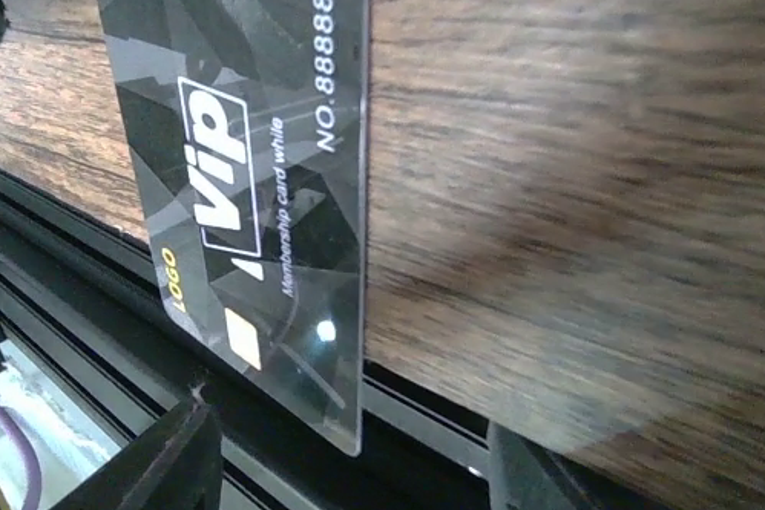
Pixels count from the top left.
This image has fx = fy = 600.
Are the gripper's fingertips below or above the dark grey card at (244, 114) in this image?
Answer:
below
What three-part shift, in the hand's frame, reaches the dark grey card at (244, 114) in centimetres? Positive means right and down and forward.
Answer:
-1.5, -5.1, +0.6
